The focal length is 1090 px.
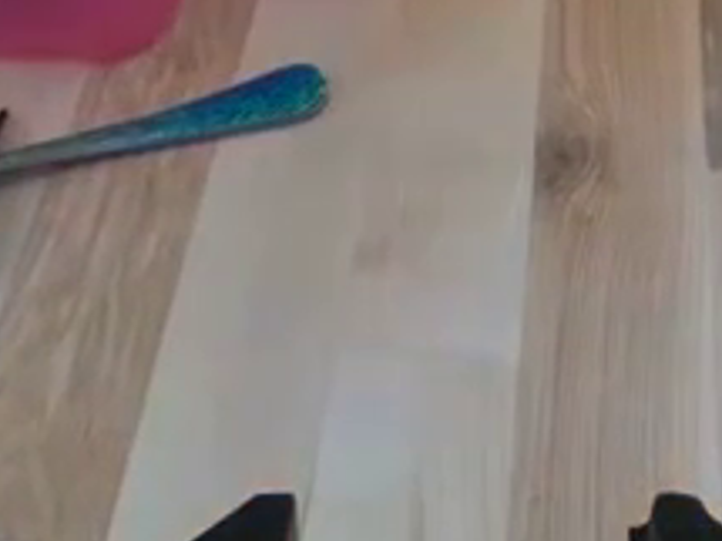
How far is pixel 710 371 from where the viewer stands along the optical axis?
0.24 m

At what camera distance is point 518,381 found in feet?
0.81

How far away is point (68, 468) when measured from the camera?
247mm

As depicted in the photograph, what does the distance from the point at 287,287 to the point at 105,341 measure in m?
0.05

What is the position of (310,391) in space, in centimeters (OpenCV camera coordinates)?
(-1.2, 2.8, 25.2)

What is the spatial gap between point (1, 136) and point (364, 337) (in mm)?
132

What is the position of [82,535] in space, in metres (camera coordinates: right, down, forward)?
(-0.062, 0.059, 0.237)

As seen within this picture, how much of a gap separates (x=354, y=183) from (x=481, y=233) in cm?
3.8

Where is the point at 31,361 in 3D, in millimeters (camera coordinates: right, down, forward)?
(-81, 23, 268)

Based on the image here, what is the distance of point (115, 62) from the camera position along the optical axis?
33.1 cm

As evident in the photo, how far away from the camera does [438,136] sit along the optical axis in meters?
0.30

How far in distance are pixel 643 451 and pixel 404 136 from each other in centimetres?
11.1

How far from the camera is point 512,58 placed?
31.1 cm

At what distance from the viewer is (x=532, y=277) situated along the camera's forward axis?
265 mm

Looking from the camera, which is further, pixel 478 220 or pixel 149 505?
pixel 478 220

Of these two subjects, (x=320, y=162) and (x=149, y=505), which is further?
(x=320, y=162)

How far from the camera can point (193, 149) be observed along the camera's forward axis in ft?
1.00

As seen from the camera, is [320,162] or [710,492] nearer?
[710,492]

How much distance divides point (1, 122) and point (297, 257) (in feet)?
0.34

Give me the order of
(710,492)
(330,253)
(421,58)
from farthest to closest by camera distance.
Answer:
(421,58)
(330,253)
(710,492)

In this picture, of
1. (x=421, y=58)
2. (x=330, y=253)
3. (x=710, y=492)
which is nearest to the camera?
(x=710, y=492)

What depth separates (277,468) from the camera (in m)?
0.24

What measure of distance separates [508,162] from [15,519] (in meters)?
0.15
